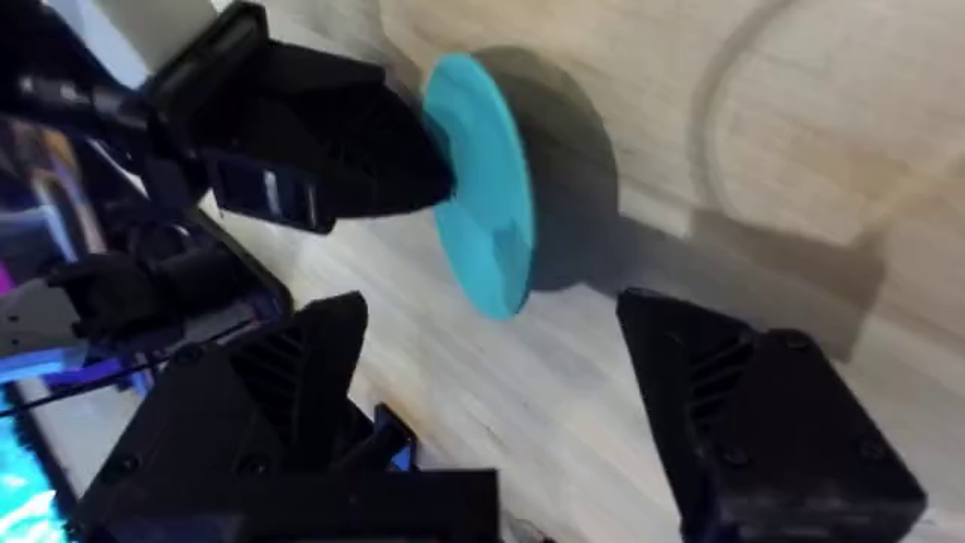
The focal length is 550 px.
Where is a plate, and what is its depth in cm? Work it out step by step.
Position in the image: (487, 202)
Edges: (467, 54), (495, 316)
Span in the image = √((495 - 467)² + (316 - 54)²) = 263 px
True span ≈ 11.1 cm
Distance = focal length × true span / span in the image = 550 × 11.1 / 263 = 23.2 cm
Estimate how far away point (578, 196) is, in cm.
23.6
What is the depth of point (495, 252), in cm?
24.6
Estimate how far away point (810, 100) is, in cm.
16.4
